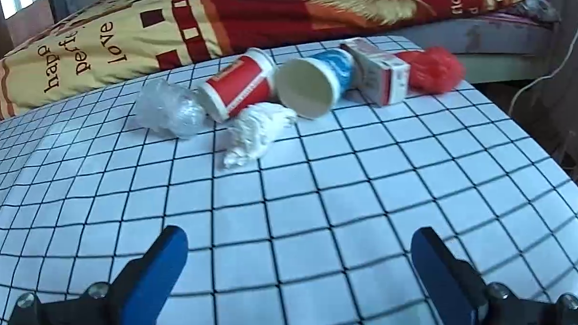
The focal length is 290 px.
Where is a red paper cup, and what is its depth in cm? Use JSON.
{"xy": [238, 85], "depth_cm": 31.1}
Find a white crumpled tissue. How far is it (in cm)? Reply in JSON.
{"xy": [255, 133], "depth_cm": 27.6}
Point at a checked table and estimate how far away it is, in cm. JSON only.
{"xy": [305, 253], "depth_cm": 20.0}
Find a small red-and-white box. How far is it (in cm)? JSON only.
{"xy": [382, 73], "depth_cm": 30.8}
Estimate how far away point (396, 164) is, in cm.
26.0
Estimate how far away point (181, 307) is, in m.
0.170
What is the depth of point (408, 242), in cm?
19.7
